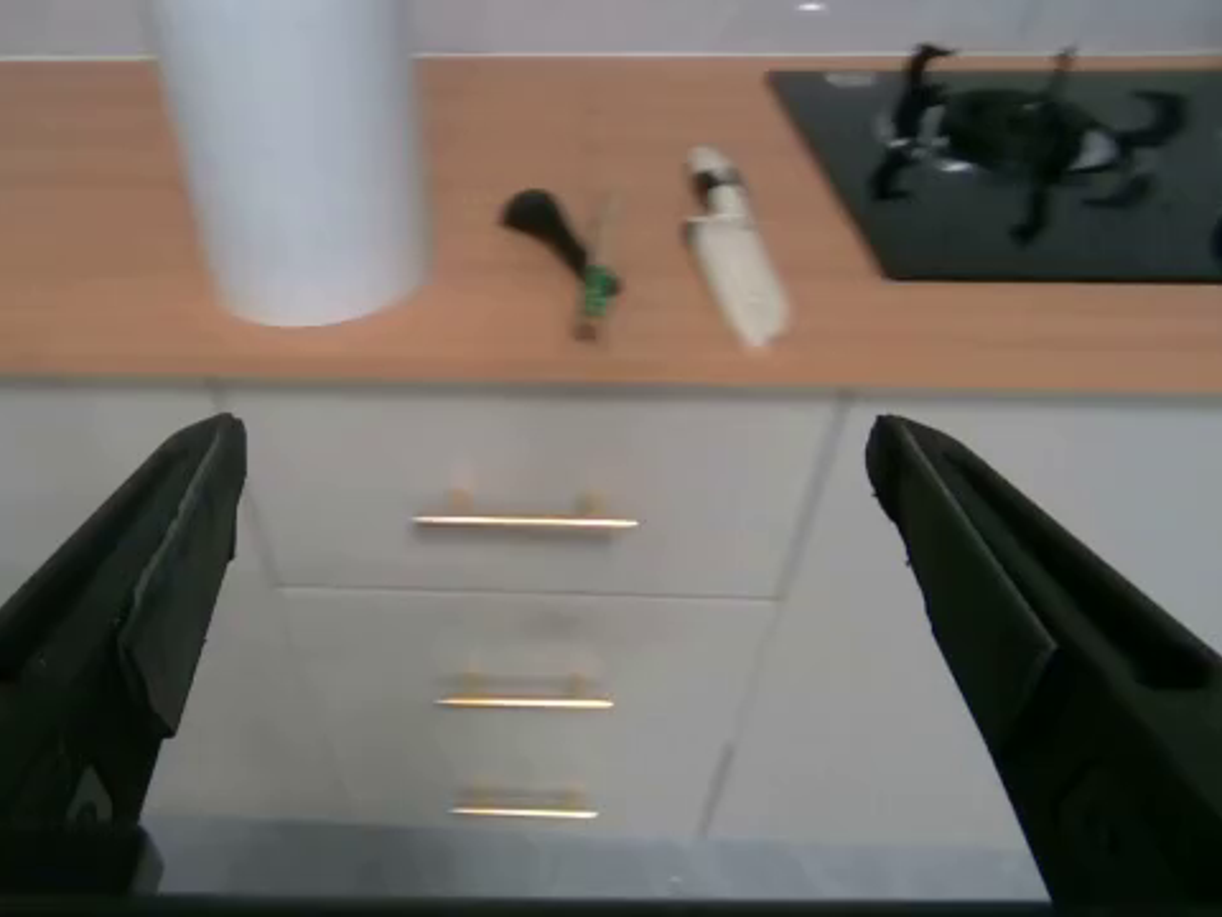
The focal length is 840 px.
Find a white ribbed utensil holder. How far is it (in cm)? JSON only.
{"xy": [294, 154], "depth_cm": 42.5}
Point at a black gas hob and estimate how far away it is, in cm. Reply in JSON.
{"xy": [1037, 166], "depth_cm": 62.8}
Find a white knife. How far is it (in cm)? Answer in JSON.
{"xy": [734, 248], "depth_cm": 53.7}
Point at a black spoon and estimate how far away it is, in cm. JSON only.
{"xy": [556, 230], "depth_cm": 54.4}
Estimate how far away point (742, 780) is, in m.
0.815
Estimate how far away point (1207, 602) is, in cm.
59.5
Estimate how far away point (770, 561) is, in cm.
59.4
